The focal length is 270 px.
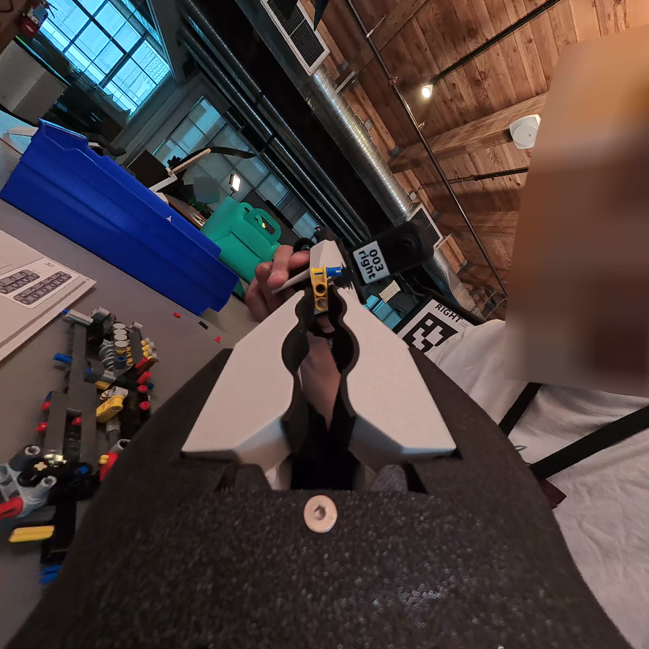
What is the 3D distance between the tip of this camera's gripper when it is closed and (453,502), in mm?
113

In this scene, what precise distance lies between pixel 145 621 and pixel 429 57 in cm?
398.4

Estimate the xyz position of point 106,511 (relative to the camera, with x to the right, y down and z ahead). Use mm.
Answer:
(-43, 37, 53)

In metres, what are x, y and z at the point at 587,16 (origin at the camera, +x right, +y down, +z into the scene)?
(1.712, -2.007, 1.772)

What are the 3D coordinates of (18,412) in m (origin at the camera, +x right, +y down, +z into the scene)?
(-0.170, 0.049, 0.151)

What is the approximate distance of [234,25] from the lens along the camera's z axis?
12.526 ft

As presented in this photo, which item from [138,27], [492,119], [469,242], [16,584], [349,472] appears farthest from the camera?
[138,27]

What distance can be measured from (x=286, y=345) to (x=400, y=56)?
13.533 feet

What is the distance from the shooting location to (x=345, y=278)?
0.232 meters

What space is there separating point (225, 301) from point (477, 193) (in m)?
4.294

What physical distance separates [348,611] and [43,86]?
5.789 metres

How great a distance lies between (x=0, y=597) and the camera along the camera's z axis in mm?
99

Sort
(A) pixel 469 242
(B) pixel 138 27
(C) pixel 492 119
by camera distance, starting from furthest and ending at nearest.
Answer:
1. (B) pixel 138 27
2. (A) pixel 469 242
3. (C) pixel 492 119

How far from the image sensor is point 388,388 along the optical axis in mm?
81

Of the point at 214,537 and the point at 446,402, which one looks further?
the point at 446,402

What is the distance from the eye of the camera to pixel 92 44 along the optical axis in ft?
15.127

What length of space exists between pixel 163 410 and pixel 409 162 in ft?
14.245

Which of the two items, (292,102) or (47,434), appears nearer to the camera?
(47,434)

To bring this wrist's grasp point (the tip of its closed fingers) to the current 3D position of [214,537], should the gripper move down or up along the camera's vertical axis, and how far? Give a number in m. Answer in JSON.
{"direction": "down", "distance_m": 0.051}

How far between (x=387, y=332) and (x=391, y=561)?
72 mm

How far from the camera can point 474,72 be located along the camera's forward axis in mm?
2550

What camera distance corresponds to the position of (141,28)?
474.1cm

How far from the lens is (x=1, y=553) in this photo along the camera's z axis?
10.8 centimetres

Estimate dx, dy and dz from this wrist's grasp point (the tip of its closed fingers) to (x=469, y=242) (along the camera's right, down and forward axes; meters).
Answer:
(2.354, -1.320, 4.262)

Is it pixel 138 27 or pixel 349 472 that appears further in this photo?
pixel 138 27

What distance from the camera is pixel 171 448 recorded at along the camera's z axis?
0.064m

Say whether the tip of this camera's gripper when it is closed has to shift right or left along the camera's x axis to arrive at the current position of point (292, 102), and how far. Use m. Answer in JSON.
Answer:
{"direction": "left", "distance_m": 0.514}
